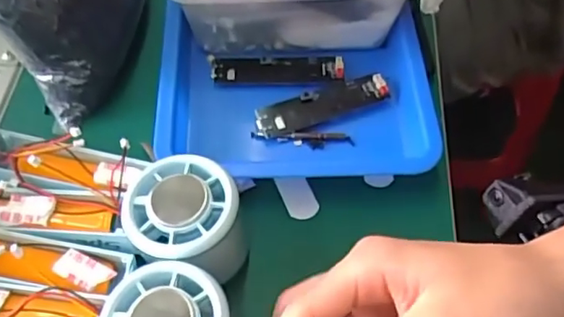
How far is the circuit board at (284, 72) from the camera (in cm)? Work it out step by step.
Edges: (210, 69), (344, 70)
Real size ~ 9.3 cm
Size in the image = sqrt((344 - 210)**2 + (70 - 69)**2) = 134 px
Focal length ~ 560 px
Distance = focal length * real size / size in the image = 560 * 9.3 / 134 = 38.9 cm
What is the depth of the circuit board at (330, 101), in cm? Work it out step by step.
Edges: (256, 128), (386, 82)
Real size ~ 9.2 cm
Size in the image = sqrt((386 - 256)**2 + (128 - 82)**2) = 138 px
Distance = focal length * real size / size in the image = 560 * 9.2 / 138 = 37.3 cm
